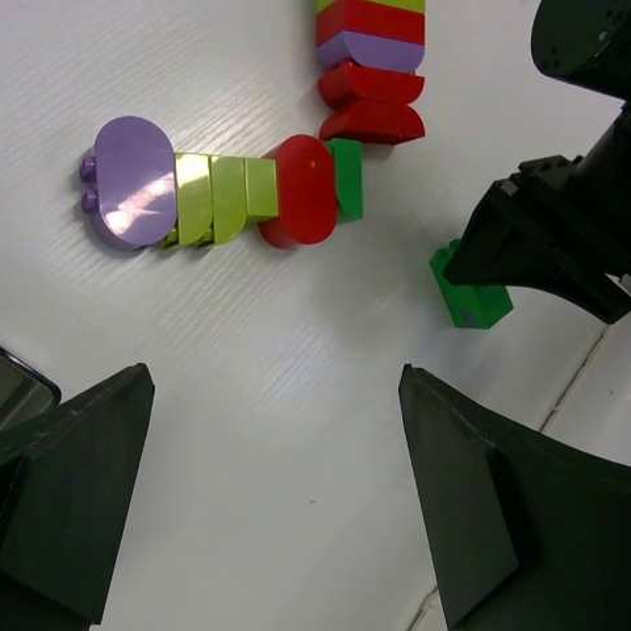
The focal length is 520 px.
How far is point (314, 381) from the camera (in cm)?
33.7
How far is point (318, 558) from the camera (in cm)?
34.0
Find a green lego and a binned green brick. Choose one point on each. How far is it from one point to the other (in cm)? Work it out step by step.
Green lego: pixel (477, 305), depth ≈ 36.5 cm
Binned green brick: pixel (346, 151), depth ≈ 31.0 cm
Offset in the image plane ≈ 13.5 cm
Depth offset = 36.5 − 31.0 = 5.5 cm
Distance = √(offset in the image plane² + depth offset²) = √(13.5² + 5.5²) = 14.6 cm
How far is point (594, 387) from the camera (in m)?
0.47
